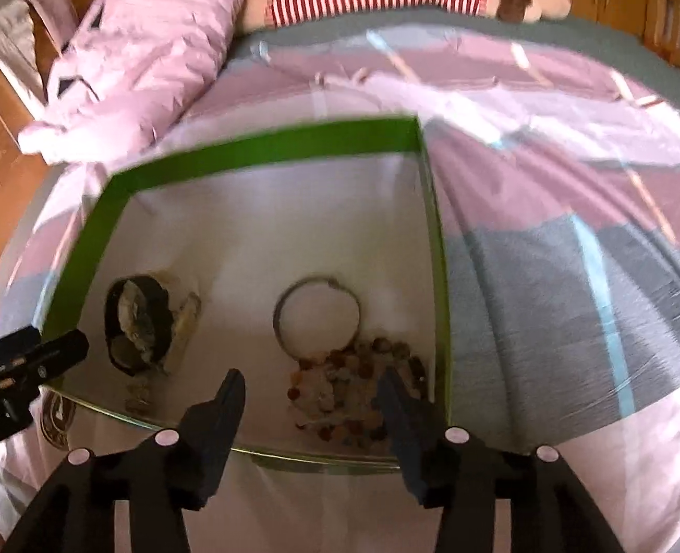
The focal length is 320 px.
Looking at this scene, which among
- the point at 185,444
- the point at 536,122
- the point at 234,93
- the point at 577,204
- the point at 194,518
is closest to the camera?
the point at 185,444

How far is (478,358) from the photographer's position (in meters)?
0.18

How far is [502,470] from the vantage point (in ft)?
0.22

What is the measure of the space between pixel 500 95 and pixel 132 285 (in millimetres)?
437

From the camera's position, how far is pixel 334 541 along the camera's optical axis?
138 mm

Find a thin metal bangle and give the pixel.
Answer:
(317, 313)

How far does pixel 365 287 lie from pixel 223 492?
166 millimetres

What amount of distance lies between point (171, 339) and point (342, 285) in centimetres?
12.6

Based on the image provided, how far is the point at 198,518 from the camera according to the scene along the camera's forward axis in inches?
5.92

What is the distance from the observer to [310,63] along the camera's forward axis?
1.302ft

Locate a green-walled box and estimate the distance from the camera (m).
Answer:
(262,149), 0.224 m

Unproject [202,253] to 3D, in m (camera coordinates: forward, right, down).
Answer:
(0.258, -0.118, -0.021)

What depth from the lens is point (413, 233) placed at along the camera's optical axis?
9.08 inches

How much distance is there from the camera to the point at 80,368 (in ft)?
0.65

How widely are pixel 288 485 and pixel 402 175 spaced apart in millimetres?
227

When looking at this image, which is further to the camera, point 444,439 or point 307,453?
point 307,453

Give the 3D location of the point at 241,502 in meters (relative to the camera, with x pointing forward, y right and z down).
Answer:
(0.155, -0.058, 0.139)

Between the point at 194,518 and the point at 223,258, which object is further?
the point at 223,258

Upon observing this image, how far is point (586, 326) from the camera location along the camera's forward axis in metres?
0.17
